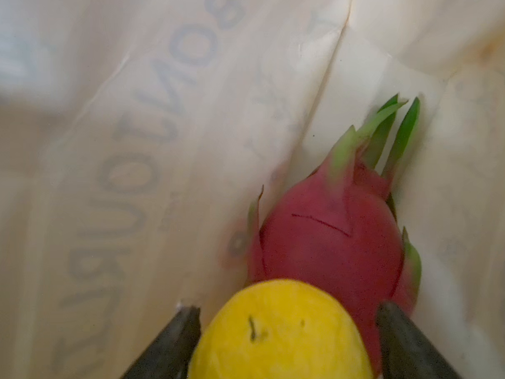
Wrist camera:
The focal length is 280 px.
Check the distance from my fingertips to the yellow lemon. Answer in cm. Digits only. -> 2.4
